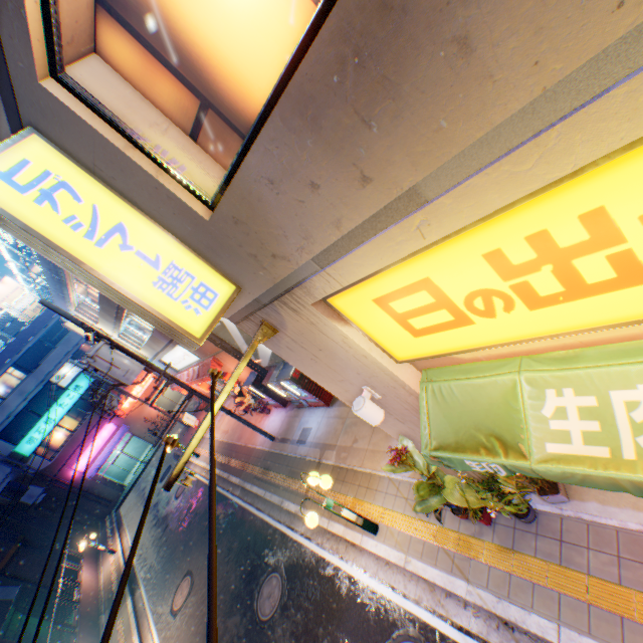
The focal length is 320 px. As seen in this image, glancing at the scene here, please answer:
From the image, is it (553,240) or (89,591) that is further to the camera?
(89,591)

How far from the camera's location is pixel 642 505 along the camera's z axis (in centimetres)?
456

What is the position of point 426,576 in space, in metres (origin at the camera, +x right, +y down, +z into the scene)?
(2.00, 4.86, 6.13)

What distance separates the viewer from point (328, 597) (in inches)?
303

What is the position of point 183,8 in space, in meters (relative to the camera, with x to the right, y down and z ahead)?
(-1.01, -2.29, 2.35)

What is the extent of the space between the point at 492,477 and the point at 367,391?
9.79ft

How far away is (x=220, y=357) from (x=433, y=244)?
15.0 metres

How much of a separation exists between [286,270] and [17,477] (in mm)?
37592

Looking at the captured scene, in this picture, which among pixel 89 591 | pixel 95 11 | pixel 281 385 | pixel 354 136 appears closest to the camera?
pixel 354 136

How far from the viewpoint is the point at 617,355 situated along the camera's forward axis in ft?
8.83

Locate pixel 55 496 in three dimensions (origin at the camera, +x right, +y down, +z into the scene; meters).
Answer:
(-23.62, 15.58, 28.58)

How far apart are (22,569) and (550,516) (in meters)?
34.2

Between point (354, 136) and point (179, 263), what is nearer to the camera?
point (354, 136)

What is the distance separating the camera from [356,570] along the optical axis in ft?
24.8

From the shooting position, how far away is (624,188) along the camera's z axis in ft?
5.66

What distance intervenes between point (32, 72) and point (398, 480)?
9.04 metres

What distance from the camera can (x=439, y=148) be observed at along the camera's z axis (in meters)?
1.82

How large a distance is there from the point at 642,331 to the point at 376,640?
7.39 metres

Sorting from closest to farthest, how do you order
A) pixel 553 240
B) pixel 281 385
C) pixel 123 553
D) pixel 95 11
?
pixel 553 240, pixel 95 11, pixel 281 385, pixel 123 553

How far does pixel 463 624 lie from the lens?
214 inches

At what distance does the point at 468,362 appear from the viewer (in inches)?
150

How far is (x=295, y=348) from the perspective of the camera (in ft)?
15.8

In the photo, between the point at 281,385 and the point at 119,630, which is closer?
the point at 281,385
